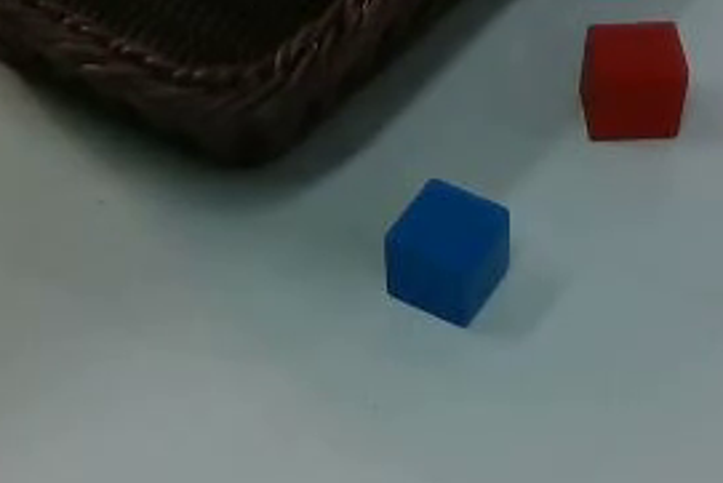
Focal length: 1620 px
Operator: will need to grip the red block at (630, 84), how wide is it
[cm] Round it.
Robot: Roughly 4 cm.
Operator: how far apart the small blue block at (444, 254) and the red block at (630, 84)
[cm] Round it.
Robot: That's roughly 10 cm.
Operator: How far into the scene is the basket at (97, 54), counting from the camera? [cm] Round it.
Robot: 50 cm from the camera.
